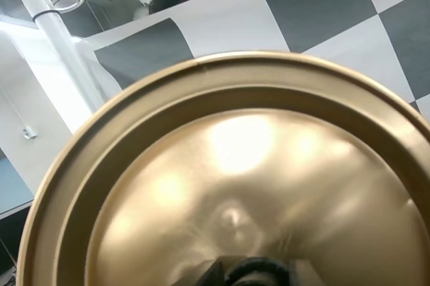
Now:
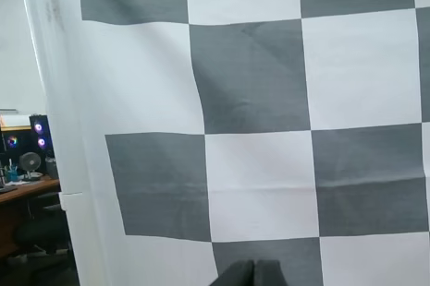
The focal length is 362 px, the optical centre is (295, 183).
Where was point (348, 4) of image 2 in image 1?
[324, 31]
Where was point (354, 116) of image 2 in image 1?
hidden
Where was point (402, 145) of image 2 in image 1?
hidden
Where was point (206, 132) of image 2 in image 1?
hidden
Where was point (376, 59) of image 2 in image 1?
[362, 65]
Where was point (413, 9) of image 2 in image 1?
[377, 15]
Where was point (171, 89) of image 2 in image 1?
hidden
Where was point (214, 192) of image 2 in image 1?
hidden
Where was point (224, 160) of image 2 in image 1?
hidden
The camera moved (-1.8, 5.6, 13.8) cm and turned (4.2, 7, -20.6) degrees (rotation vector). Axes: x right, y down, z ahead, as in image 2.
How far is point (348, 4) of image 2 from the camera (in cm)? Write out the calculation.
In image 1: (324, 31)
Lens distortion: small
With the camera's turn undone = (324, 31) rotated by (-4.2, -7, 20.6) degrees = (326, 74)
Disparity in y = 74 - 4 = 70 px
Pixels from centre = 74 - 183 = -109 px
Depth = (focal length * move down - pixels from centre * move ahead) / disparity = (362 * 5.6 - (-109) * 13.8) / 70 = (2027.2 - (-1504.2)) / 70 = 3531.4 / 70 = 50.4 cm
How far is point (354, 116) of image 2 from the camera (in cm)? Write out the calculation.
In image 1: hidden, so can't triangulate
Depth: about 50.9 cm
